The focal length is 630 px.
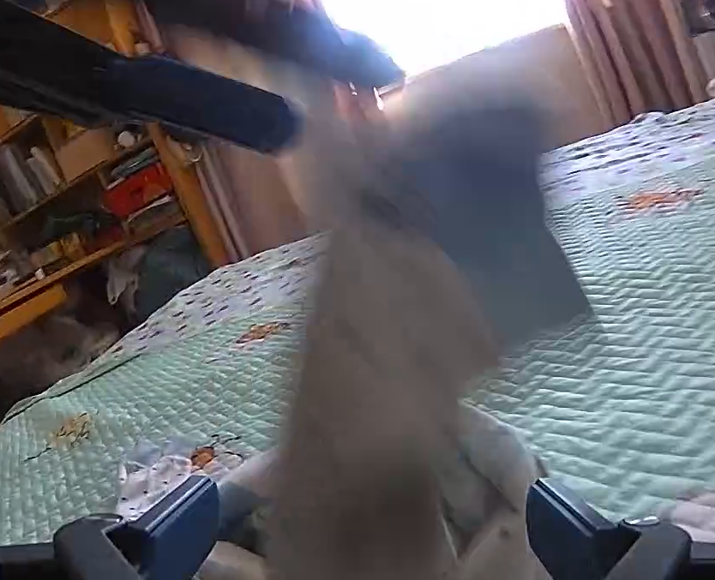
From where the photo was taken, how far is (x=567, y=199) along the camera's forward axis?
3.156 ft

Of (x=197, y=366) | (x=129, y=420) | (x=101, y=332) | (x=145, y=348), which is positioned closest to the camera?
(x=129, y=420)

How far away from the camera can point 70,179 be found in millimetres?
2409

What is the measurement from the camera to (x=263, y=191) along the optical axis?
8.304ft

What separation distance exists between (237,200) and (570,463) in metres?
2.37

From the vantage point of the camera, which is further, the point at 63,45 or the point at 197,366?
the point at 197,366

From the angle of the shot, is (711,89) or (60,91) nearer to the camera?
(60,91)

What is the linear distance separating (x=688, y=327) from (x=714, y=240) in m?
0.18

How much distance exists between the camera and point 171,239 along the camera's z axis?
2.47 meters

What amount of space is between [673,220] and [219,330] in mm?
733

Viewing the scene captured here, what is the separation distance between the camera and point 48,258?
2.31m

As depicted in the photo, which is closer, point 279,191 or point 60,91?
point 60,91

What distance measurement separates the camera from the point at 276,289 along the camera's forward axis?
4.106 ft

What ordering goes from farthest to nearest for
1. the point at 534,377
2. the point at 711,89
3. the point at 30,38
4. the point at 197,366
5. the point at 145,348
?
the point at 711,89, the point at 145,348, the point at 197,366, the point at 534,377, the point at 30,38

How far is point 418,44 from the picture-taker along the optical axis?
8.317 ft

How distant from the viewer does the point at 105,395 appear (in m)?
0.94

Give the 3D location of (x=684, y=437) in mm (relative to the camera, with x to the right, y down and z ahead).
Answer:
(167, 73, 291)

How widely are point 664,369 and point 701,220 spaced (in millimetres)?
318

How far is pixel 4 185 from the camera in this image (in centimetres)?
247.8

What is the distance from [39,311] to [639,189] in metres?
1.85

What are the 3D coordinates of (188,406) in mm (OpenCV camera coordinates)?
(-193, 131, 704)

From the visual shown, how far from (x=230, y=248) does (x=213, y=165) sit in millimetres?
348

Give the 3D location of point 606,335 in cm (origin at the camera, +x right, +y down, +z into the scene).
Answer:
(18.4, 3.2, 44.9)
